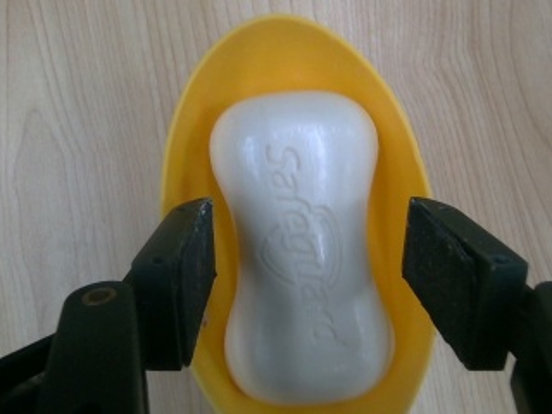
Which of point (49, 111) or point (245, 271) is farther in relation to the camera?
point (49, 111)

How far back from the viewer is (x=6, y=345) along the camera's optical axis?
0.511 feet

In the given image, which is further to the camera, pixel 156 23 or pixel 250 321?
pixel 156 23

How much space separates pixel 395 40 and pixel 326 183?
112 millimetres

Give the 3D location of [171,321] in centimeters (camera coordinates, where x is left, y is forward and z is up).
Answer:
(1.9, 6.9, -2.1)

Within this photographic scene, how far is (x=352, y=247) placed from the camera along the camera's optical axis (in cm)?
9.7

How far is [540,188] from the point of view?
0.528ft

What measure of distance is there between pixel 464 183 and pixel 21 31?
0.673 feet

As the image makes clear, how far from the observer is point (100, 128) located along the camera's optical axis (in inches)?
6.39

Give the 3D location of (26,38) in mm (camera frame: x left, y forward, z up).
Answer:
(110, 165, 74)

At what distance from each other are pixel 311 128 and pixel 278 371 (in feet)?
0.218

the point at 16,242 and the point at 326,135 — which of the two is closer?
the point at 326,135

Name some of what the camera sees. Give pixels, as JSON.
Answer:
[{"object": "yellow oval soap dish", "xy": [295, 52]}]

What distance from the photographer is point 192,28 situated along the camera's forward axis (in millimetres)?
165

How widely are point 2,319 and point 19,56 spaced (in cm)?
11.4

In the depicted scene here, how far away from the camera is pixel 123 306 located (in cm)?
6.2

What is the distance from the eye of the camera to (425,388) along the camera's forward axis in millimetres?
155

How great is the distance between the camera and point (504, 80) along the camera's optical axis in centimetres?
16.4
